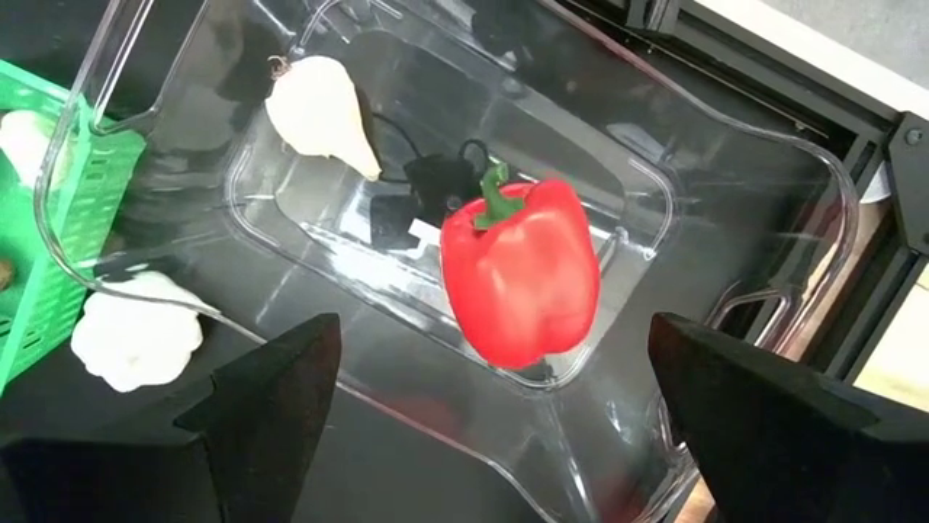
[request] To centre the white garlic by trimming the frame, which side should I trim, left or right?
(A) right
(B) left
[reply] (A) right
[request] Which side of the white garlic would you tap to send it toward the middle of the picture, left or right?
(A) left
(B) right
[reply] (A) left
